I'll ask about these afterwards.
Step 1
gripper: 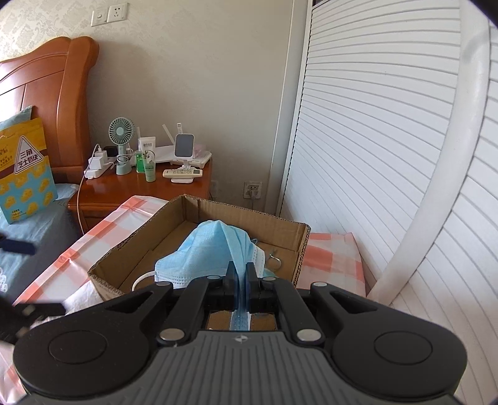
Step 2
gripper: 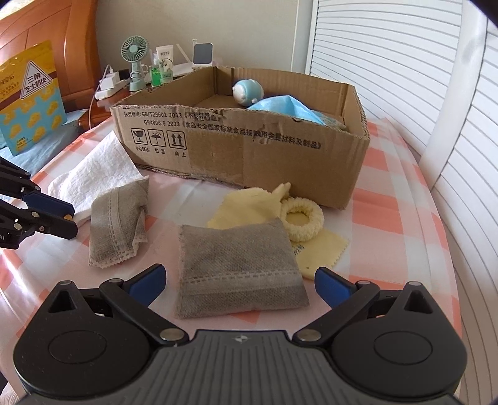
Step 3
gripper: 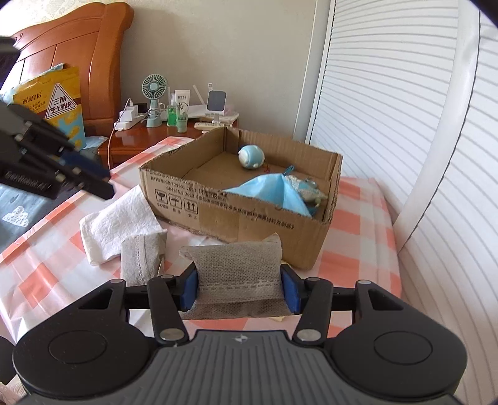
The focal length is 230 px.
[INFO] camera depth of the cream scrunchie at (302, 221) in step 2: 0.192 m
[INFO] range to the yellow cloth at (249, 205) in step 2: 0.174 m
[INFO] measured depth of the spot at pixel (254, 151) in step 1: 0.996 m
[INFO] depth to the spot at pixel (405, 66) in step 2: 0.308 m
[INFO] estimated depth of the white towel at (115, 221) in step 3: 0.288 m
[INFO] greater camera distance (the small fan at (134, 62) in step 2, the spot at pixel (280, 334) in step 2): The small fan at (134, 62) in step 2
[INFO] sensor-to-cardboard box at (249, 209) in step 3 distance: 0.249 m
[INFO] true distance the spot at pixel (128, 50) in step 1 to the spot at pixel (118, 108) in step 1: 0.263 m
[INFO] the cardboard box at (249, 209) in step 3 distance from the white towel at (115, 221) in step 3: 0.188 m
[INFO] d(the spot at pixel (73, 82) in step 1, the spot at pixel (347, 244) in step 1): 1.022 m
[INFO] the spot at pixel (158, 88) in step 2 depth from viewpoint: 0.258 m
